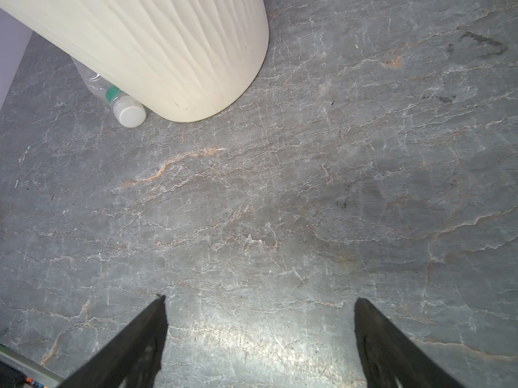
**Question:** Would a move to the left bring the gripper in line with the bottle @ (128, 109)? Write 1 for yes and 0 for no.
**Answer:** 1

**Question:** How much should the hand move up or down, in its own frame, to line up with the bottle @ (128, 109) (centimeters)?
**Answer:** Up by 4.0 cm

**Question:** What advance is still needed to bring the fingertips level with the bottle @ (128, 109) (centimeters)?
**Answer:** Approx. 26.6 cm

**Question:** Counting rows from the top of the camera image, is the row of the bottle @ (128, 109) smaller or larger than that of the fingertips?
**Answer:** Smaller

